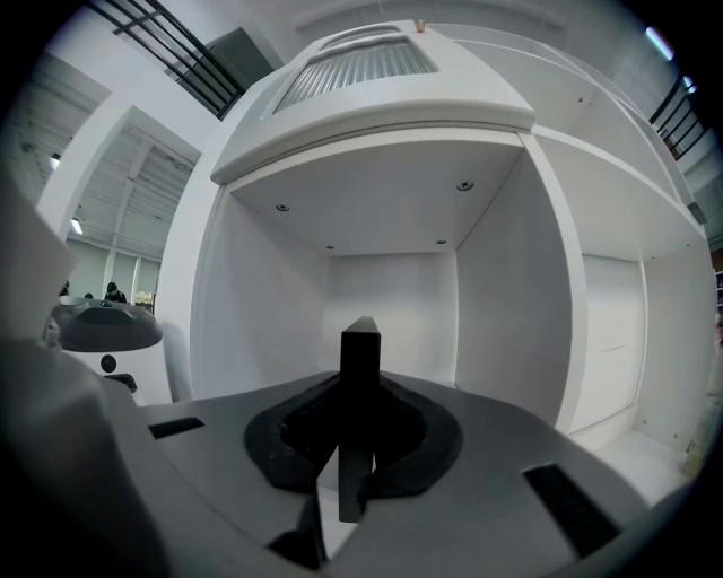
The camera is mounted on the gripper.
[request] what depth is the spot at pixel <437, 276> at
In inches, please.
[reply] Estimated at 11.5 in.
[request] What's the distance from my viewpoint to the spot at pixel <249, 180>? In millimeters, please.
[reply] Close to 127 mm.
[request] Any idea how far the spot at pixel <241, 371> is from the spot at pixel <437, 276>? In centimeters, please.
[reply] It comes to 32.3 cm.
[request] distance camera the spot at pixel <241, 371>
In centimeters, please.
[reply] I'd say 15.3 cm.
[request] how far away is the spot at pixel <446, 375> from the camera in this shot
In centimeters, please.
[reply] Close to 26.0 cm.
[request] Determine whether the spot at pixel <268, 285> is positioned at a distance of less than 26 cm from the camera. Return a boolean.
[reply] true
